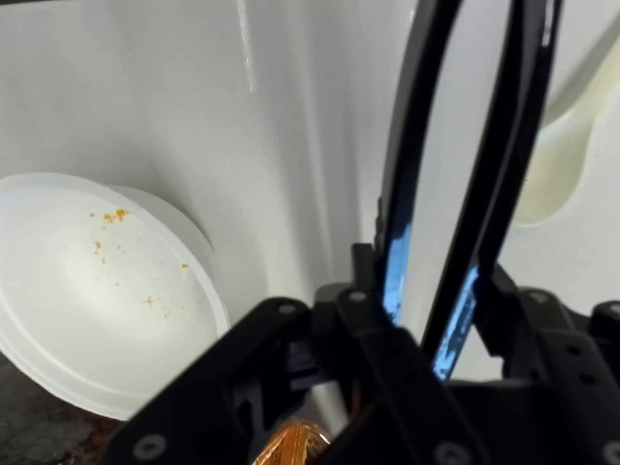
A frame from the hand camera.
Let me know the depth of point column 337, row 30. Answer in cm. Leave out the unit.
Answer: 21.2
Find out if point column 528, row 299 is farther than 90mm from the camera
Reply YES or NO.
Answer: YES
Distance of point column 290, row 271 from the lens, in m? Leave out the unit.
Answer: 0.277
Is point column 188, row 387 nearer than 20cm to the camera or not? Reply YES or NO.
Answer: YES
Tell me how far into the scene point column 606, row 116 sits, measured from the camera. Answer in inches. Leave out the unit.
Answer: 7.8
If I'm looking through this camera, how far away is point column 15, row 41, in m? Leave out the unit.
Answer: 0.256
